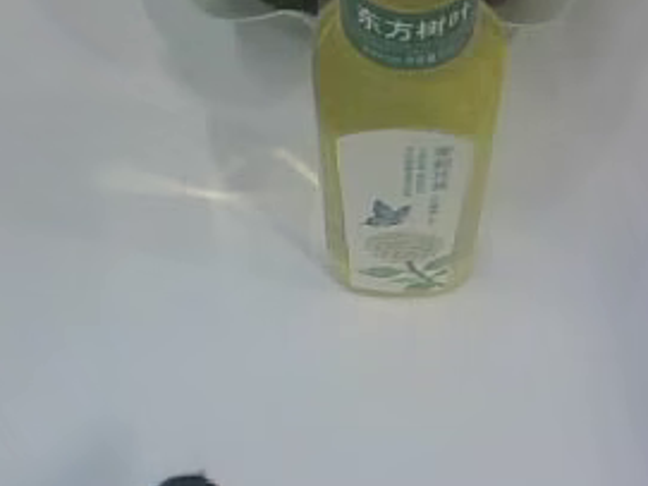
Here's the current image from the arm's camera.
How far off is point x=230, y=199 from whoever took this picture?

~498 mm

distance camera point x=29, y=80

~529 mm

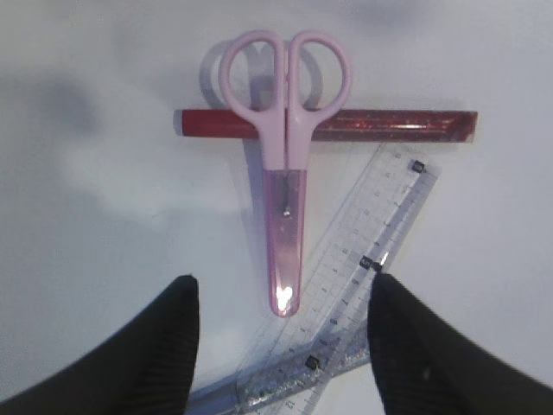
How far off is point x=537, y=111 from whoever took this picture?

~201 mm

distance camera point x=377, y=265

~197 mm

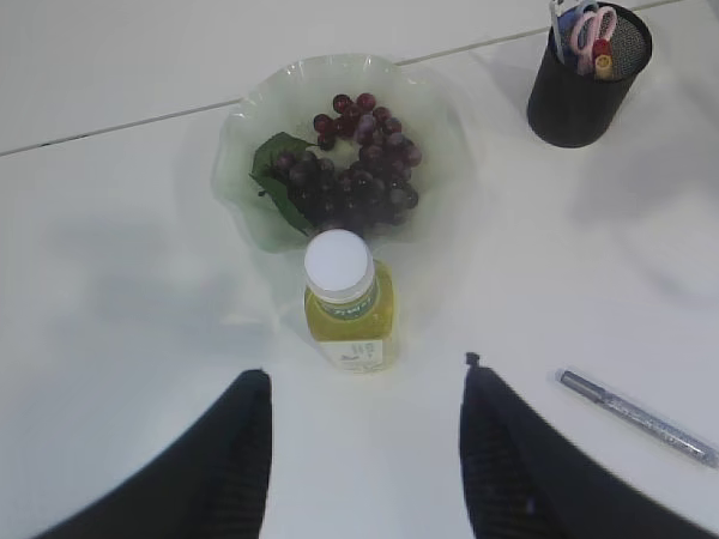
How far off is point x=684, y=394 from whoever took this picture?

~485 mm

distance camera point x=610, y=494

~76 mm

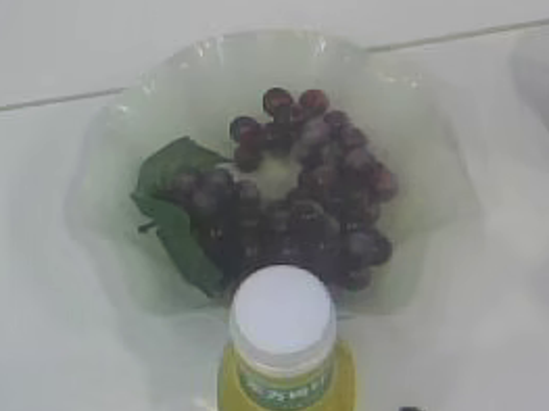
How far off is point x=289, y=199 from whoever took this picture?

~594 mm

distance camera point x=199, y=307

~585 mm

